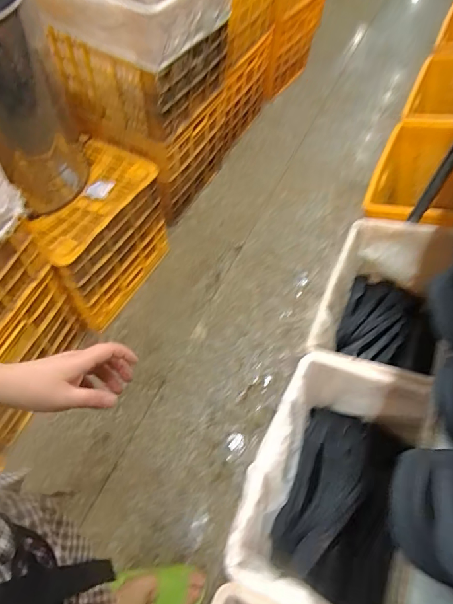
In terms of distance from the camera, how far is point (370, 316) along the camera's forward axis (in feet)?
3.792

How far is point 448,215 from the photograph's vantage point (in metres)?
1.075

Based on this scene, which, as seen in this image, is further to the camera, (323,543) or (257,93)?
(257,93)

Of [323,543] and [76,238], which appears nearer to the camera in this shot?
[323,543]

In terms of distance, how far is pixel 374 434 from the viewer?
947 millimetres

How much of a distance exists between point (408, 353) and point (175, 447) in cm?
73.6

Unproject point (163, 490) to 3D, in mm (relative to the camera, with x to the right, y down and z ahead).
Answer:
(-186, 555, 1192)

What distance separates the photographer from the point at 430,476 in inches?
11.18

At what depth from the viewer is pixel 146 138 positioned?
1.358 m

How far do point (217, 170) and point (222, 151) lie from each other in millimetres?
105

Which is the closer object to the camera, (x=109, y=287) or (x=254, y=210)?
(x=109, y=287)

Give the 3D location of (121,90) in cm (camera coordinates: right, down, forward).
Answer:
(-32.9, -66.6, 126.8)

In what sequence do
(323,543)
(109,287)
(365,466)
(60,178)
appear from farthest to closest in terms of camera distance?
(109,287)
(60,178)
(365,466)
(323,543)

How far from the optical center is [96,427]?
4.163 feet

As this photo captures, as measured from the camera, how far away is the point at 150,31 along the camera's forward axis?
1.049 metres

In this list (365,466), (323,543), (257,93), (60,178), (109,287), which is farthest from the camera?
(257,93)

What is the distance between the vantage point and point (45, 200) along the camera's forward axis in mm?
1240

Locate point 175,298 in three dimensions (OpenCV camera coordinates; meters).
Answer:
(-0.197, -0.014, 1.555)

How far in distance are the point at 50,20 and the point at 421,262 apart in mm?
1272

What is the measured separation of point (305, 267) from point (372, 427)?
80.2cm

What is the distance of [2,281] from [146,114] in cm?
71.4

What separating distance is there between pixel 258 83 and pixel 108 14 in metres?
0.980

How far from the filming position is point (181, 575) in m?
1.058
